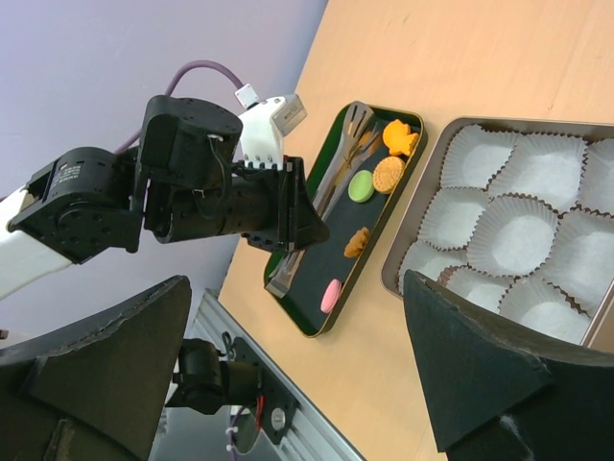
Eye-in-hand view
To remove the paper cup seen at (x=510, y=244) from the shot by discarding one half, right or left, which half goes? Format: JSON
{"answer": "right"}
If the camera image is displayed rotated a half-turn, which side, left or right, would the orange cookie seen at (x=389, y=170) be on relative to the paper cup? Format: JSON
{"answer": "right"}
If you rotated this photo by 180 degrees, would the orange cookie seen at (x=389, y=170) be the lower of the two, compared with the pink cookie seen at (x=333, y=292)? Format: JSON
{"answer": "yes"}
